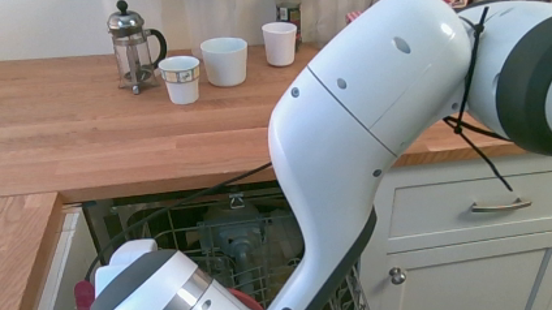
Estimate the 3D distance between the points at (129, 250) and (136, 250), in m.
0.008
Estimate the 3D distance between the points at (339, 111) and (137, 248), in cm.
35.1
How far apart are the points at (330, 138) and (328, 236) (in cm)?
8.4
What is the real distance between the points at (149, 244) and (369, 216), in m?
0.326
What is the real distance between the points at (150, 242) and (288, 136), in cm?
32.5
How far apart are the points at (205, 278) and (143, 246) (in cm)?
16.6
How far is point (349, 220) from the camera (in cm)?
40.6
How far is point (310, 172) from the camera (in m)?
0.383
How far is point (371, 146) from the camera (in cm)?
37.7
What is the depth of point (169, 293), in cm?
46.1
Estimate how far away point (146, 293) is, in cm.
45.6
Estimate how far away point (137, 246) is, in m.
0.622
